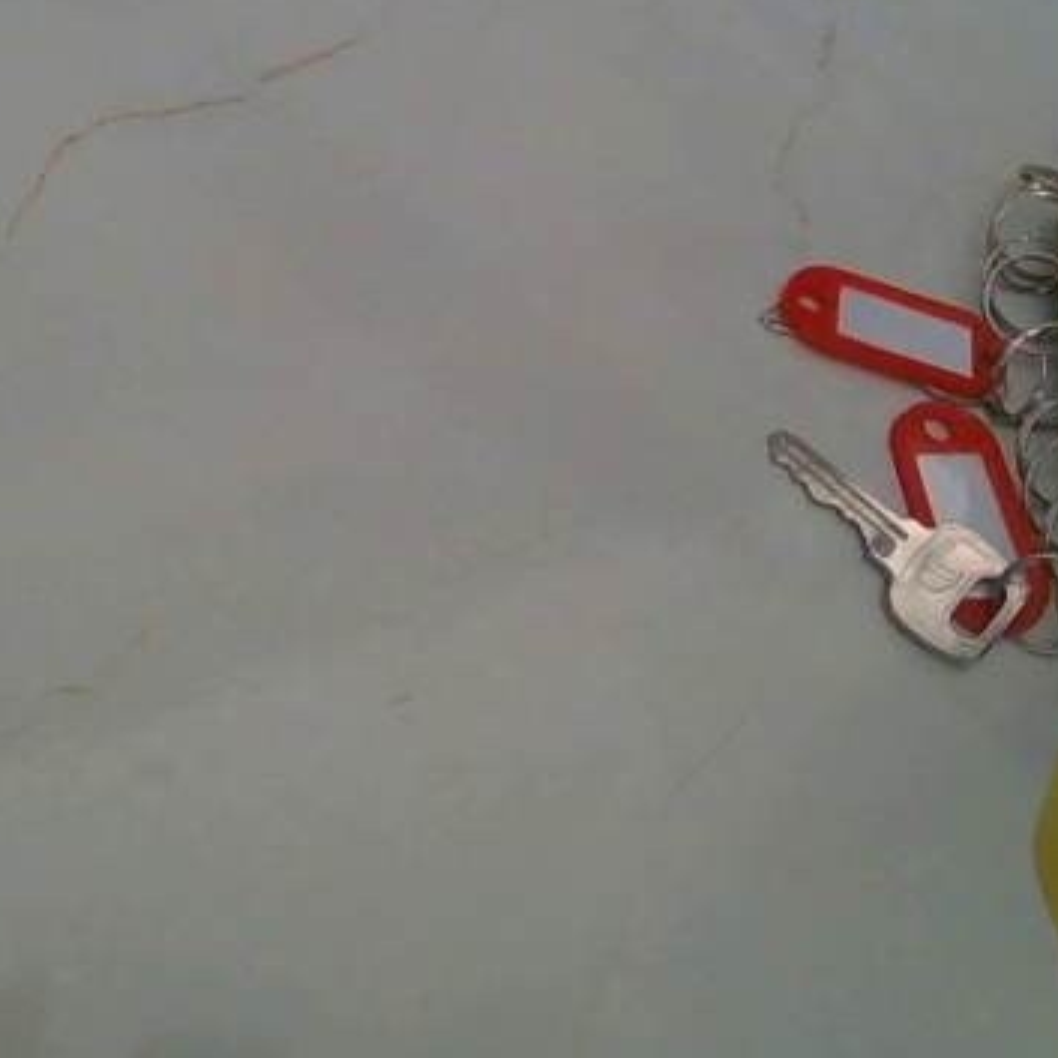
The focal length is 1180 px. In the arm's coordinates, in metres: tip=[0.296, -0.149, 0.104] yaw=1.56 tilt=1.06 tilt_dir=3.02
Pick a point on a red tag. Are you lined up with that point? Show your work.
Red tag: at (852, 319)
Spot straight below the gripper: (323, 965)
Gap right in the image ~ 0.104 m
Gap up in the image ~ 0.122 m
Image right, in the arm's axes = (cos(yaw), sin(yaw)) = (cos(1.56), sin(1.56)) = (0.011, 1.000)
Image up, in the arm's axes = (-sin(yaw), cos(yaw)) = (-1.000, 0.011)
Move = gap right * image right + gap up * image up = 0.104 * (0.011, 1.000) + 0.122 * (-1.000, 0.011) = (-0.121, 0.105) m
Target = tip + move = (0.296, -0.149) + (-0.121, 0.105) = (0.175, -0.044) m
Length of the move = sqrt((-0.121)**2 + 0.105**2) = 0.160 m
Lined up (within 0.02 m)? 0.160 >= 0.02, so no
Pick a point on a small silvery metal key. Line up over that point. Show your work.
Small silvery metal key: at (939, 567)
Spot straight below the gripper: (323, 965)
Gap right in the image ~ 0.111 m
Gap up in the image ~ 0.068 m
Image right, in the arm's axes = (cos(yaw), sin(yaw)) = (cos(1.56), sin(1.56)) = (0.011, 1.000)
Image up, in the arm's axes = (-sin(yaw), cos(yaw)) = (-1.000, 0.011)
Move = gap right * image right + gap up * image up = 0.111 * (0.011, 1.000) + 0.068 * (-1.000, 0.011) = (-0.067, 0.112) m
Target = tip + move = (0.296, -0.149) + (-0.067, 0.112) = (0.229, -0.037) m
Length of the move = sqrt((-0.067)**2 + 0.112**2) = 0.131 m
Already lined up (within 0.02 m)? 0.131 >= 0.02, so no
